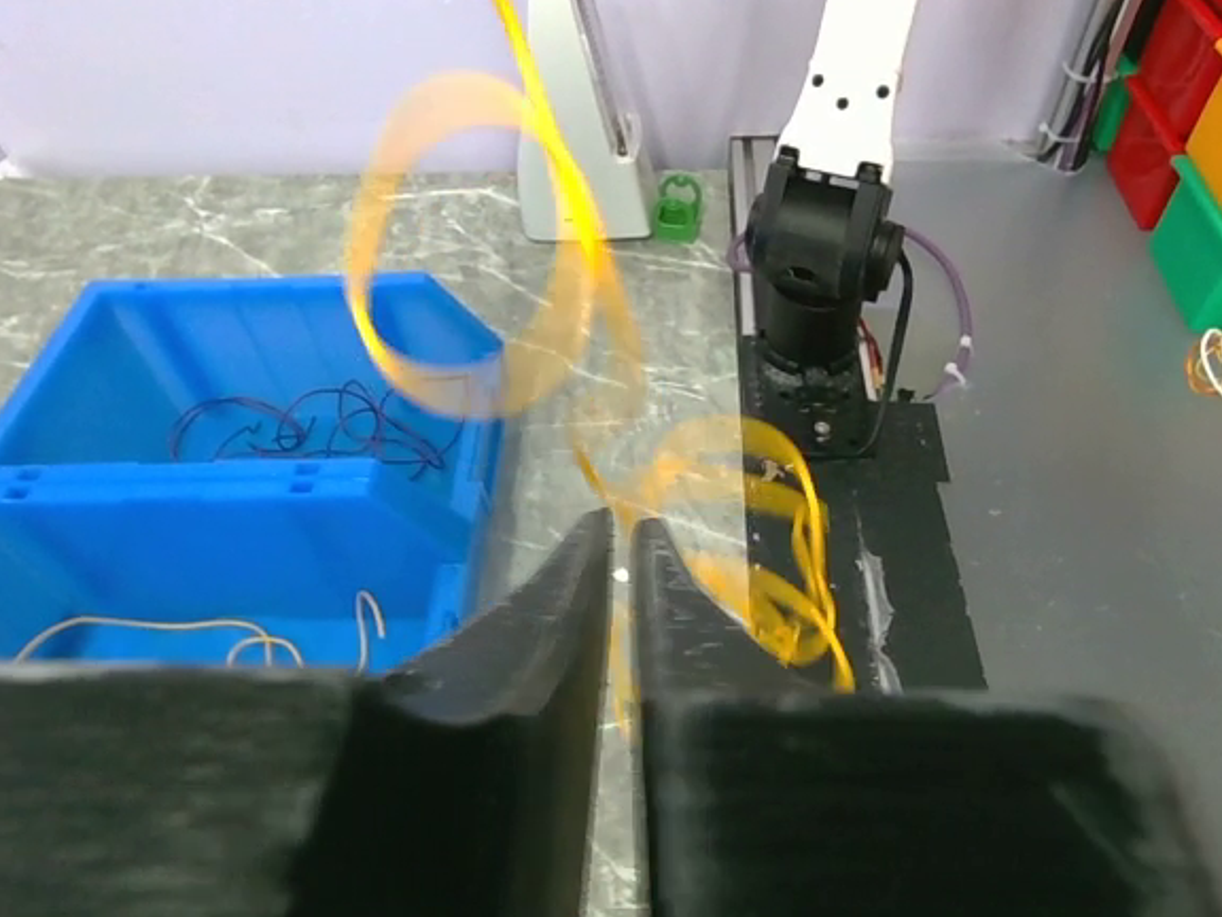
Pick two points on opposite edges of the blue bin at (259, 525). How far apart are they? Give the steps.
True span ≈ 19.2 cm
Edges: (235, 618), (246, 281)
Span in the image = √((246 − 235)² + (618 − 281)²) = 337 px
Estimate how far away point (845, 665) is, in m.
0.434
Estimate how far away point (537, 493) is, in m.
0.516
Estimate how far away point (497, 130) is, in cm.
77.5
